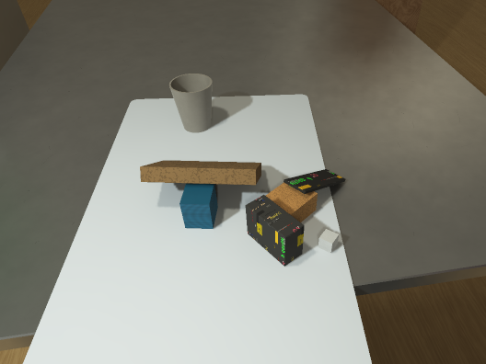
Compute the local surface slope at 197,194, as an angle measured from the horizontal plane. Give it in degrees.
0
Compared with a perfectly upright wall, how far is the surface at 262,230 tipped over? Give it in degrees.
0
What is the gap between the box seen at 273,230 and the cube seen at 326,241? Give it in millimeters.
26
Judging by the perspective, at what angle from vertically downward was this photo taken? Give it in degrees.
51
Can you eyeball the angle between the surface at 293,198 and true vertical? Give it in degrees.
90
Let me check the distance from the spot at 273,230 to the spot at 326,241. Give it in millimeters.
80
